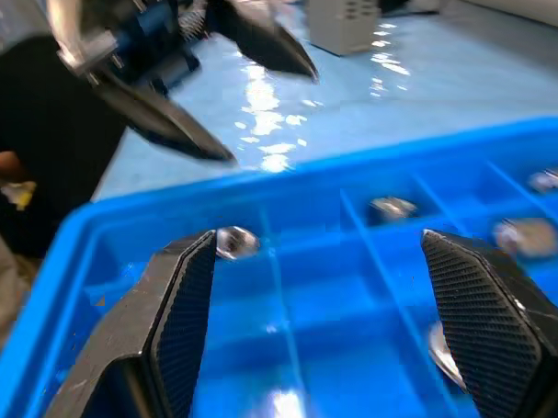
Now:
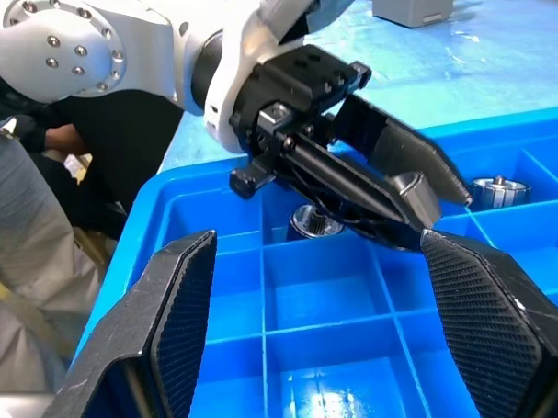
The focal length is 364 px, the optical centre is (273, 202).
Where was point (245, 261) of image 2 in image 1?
hidden
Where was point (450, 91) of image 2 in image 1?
[372, 117]
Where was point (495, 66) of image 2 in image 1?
[412, 93]
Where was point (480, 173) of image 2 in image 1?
[383, 195]
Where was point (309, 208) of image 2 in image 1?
[228, 234]
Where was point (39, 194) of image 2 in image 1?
out of view
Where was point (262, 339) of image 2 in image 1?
hidden
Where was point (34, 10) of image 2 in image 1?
out of view
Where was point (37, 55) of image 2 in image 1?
out of view
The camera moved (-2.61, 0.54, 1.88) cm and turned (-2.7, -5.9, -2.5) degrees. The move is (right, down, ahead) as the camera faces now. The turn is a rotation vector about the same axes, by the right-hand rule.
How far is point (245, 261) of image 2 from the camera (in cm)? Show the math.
Match in image 1: hidden, so can't triangulate
Depth by eye: about 18.6 cm
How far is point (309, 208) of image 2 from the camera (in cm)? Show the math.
Match in image 1: (228, 234)
Lens distortion: small
With the camera's turn undone = (228, 234) rotated by (2.7, 5.9, 2.5) degrees = (265, 215)
Parallax in x = 265 - 309 = -44 px
Pixels from centre = 265 - 273 = -8 px
Depth = (focal length * move right - pixels from centre * move ahead) / parallax = (364 * (-2.61) - (-8) * 1.88) / (-44) = (-950.04 - (-15.04)) / (-44) = -935 / (-44) = 21.2 cm
